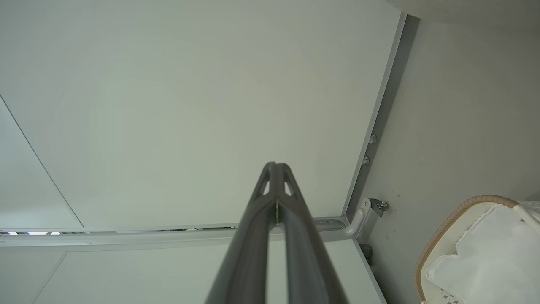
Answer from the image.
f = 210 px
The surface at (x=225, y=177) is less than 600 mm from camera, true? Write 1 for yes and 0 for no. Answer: 0
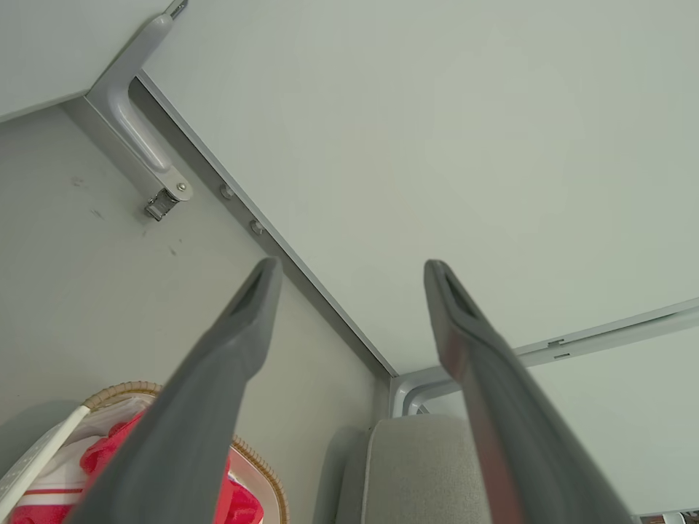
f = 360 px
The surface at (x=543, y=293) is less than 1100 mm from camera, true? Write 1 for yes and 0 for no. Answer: 1
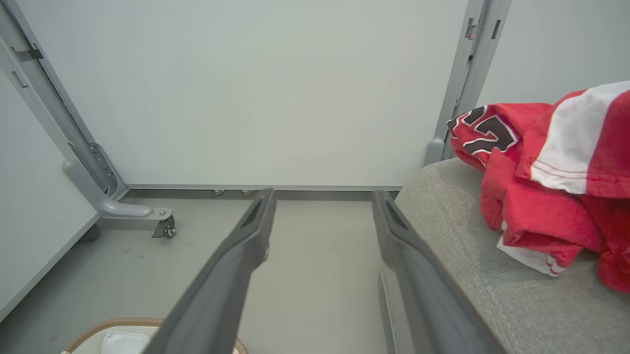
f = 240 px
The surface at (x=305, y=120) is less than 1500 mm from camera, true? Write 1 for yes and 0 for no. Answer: 1
